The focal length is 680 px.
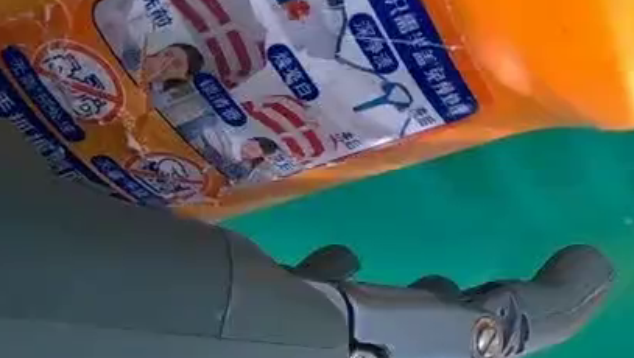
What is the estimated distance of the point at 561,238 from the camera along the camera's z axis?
208 millimetres

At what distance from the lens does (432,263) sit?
22.5 centimetres

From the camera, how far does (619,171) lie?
7.29 inches

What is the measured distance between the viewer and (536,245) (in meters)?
0.212

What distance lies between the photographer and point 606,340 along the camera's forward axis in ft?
0.798
